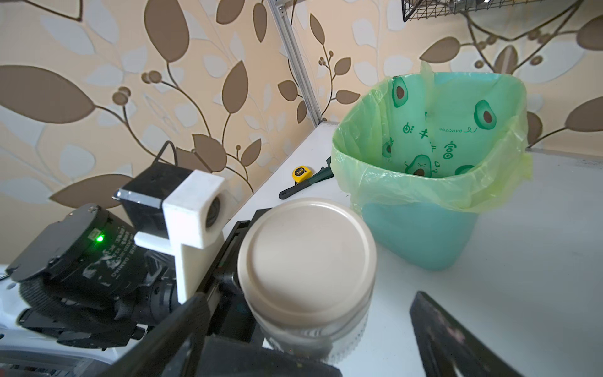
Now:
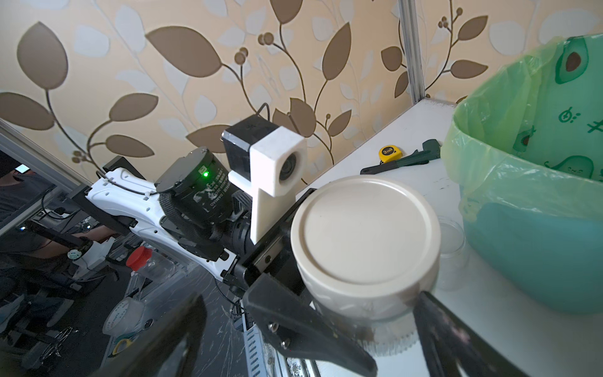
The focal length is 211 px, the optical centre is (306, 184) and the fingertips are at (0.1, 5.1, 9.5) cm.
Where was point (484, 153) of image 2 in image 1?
[355, 165]
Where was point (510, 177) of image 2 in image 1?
[373, 181]
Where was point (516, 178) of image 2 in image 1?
[377, 182]
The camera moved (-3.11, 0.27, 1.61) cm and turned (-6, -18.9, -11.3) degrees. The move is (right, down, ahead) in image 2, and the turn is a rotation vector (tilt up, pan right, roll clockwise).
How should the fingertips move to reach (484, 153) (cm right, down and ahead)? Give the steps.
Match in image 1: (355, 165)
Lens distortion: small
With the camera's turn undone = (355, 165) rotated by (6, 18.9, 11.3) degrees = (445, 157)
Parallax in x = 445 - 484 = -39 px
Pixels from centre = 445 - 306 = 139 px
Depth = (focal length × move right - pixels from centre × move ahead) / parallax = (211 × (-3.11) - 139 × 1.61) / (-39) = (-656.21 - 223.79) / (-39) = -880 / (-39) = 22.6 cm
Right of the camera ≈ 19.0 cm
Down from the camera ≈ -3.1 cm
From the fingertips = (right, down, depth) - fingertips = (19.0, -3.1, 22.6) - (0.1, 5.1, 9.5) = (18.9, -8.2, 13.1) cm
Between the fingers? no
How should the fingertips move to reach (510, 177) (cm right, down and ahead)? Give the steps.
Match in image 1: (373, 181)
Lens distortion: small
With the camera's turn undone = (373, 181) rotated by (6, 18.9, 11.3) degrees = (464, 180)
Parallax in x = 464 - 510 = -46 px
Pixels from centre = 464 - 306 = 158 px
Depth = (focal length × move right - pixels from centre × move ahead) / parallax = (211 × (-3.11) - 158 × 1.61) / (-46) = (-656.21 - 254.38) / (-46) = -910.59 / (-46) = 19.8 cm
Right of the camera = (x - centre x) × depth / focal length = (510 - 306) × 19.8 / 211 = 19.1 cm
Down from the camera = (y - centre y) × depth / focal length = (177 - 184) × 19.8 / 211 = -0.7 cm
From the fingertips = (right, down, depth) - fingertips = (19.1, -0.7, 19.8) - (0.1, 5.1, 9.5) = (19.0, -5.8, 10.3) cm
Between the fingers? no
